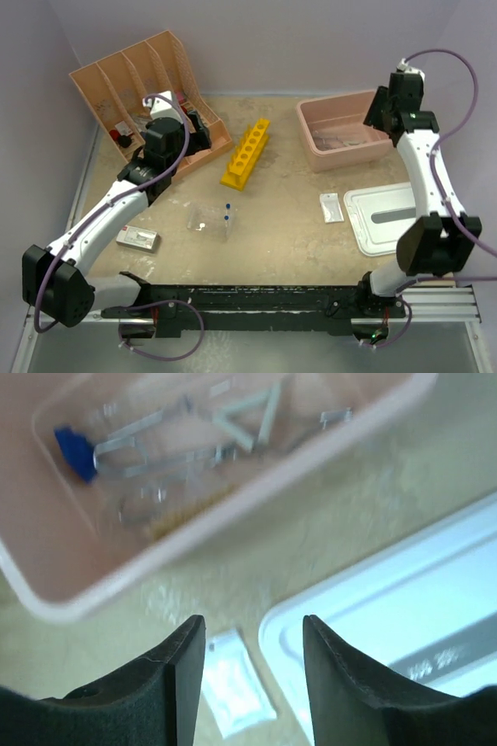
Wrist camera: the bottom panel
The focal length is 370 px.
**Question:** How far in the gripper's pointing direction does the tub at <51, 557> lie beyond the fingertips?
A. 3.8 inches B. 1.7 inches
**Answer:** A

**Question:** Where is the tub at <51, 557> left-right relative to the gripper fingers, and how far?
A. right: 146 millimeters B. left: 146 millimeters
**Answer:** B

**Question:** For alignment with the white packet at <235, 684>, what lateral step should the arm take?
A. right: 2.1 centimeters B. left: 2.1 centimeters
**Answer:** B

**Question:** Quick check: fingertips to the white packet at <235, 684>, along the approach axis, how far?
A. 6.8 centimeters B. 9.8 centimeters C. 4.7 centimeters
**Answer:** A

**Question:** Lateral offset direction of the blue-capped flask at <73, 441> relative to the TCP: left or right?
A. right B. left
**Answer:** B

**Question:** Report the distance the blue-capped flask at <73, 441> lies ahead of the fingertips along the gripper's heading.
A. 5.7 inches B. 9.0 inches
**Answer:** B

